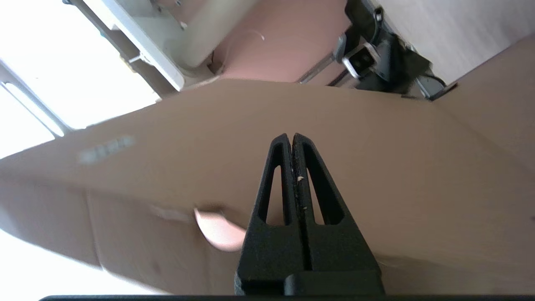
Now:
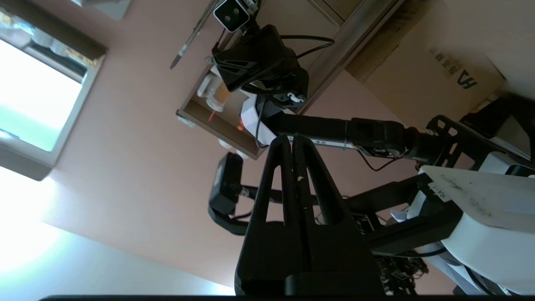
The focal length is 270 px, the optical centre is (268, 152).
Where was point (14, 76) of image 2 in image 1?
[120, 107]
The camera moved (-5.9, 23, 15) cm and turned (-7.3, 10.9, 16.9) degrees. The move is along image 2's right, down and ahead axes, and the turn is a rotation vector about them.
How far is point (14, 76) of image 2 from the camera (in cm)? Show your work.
Match in image 1: (120, 107)
Lens distortion: small
Corrected for the turn = (120, 107) rotated by (7.3, -10.9, -16.9) degrees = (27, 124)
Shift in y = 124 - 76 = 48 px
Pixels from centre = 124 - 152 = -28 px
Depth = (focal length * move down - pixels from centre * move ahead) / shift = (270 * 23 - (-28) * 15) / 48 = (6210 - (-420)) / 48 = 6630 / 48 = 138.1 cm
